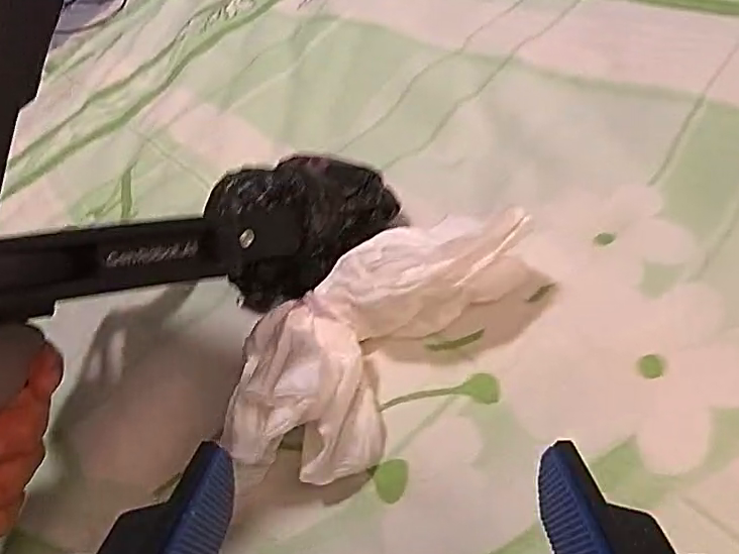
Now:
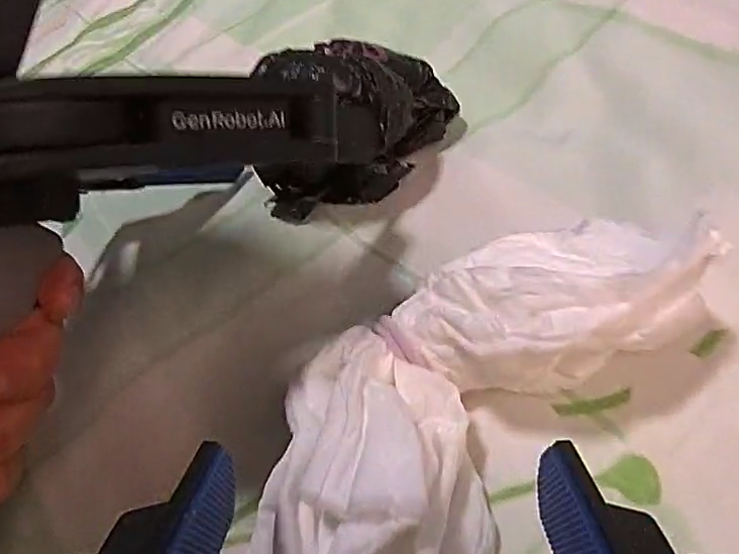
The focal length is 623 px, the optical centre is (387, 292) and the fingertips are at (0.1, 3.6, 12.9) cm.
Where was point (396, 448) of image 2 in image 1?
[307, 360]
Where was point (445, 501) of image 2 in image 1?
[344, 402]
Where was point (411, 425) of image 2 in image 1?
[321, 354]
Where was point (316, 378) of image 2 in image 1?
[262, 332]
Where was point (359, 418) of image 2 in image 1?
[285, 347]
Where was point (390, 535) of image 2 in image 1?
[299, 412]
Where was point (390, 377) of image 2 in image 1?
[310, 329]
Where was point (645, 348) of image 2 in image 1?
[488, 299]
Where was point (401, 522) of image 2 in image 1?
[305, 402]
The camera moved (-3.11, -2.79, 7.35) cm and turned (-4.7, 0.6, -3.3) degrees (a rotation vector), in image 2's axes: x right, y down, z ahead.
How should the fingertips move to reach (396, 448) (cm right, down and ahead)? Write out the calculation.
In image 1: (307, 360)
Lens distortion: small
Corrected for the turn = (307, 360) rotated by (4.7, -0.6, 3.3) degrees = (298, 304)
Parallax in y = 304 − 448 = -144 px
Pixels from centre = 304 − 292 = 12 px
Depth = (focal length × move down − pixels from centre × move ahead) / parallax = (623 × (-2.79) − 12 × 7.35) / (-144) = (-1738.17 − 88.2) / (-144) = -1826.37 / (-144) = 12.7 cm
Right of the camera = (x − centre x) × depth / focal length = (396 − 387) × 12.7 / 623 = 0.2 cm
Down from the camera = (y − centre y) × depth / focal length = (448 − 292) × 12.7 / 623 = 3.2 cm
From the fingertips = (right, down, depth) − fingertips = (0.2, 3.2, 12.7) − (0.1, 3.6, 12.9) = (0.1, -0.4, -0.2) cm
Would the fingertips close on that exact spot? yes
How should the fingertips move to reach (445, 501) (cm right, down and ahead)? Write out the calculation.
In image 1: (344, 402)
Lens distortion: small
Corrected for the turn = (344, 402) rotated by (4.7, -0.6, 3.3) degrees = (333, 347)
Parallax in y = 347 − 501 = -154 px
Pixels from centre = 347 − 292 = 55 px
Depth = (focal length × move down − pixels from centre × move ahead) / parallax = (623 × (-2.79) − 55 × 7.35) / (-154) = (-1738.17 − 404.25) / (-154) = -2142.42 / (-154) = 13.9 cm
Right of the camera ≈ 1.4 cm
Down from the camera ≈ 4.9 cm
From the fingertips = (right, down, depth) − fingertips = (1.4, 4.9, 13.9) − (0.1, 3.6, 12.9) = (1.3, 1.3, 1.0) cm
Would the fingertips close on that exact spot? maybe
